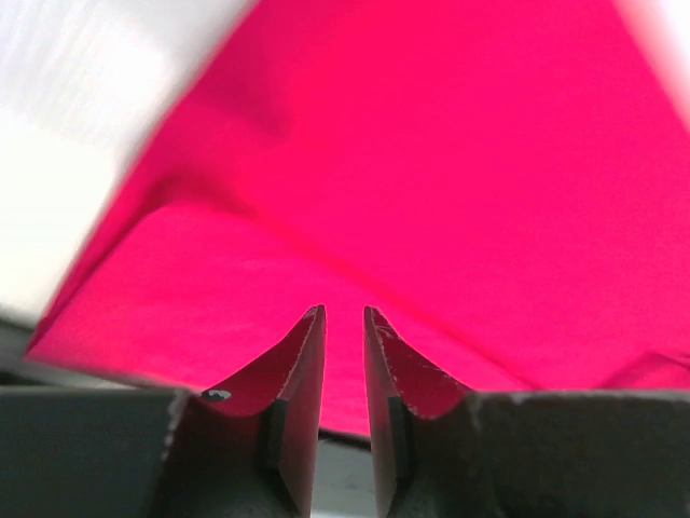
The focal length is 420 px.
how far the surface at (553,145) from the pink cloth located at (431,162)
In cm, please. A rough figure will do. 6cm
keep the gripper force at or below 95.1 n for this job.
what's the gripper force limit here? 95.1 n
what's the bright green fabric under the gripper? it's bright pink, not green
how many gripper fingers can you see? there are two gripper fingers.
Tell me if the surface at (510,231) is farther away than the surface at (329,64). Yes
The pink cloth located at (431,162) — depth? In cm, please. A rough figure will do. 20cm
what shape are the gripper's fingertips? they taper to narrow, pointed tips, a bit like wedges.
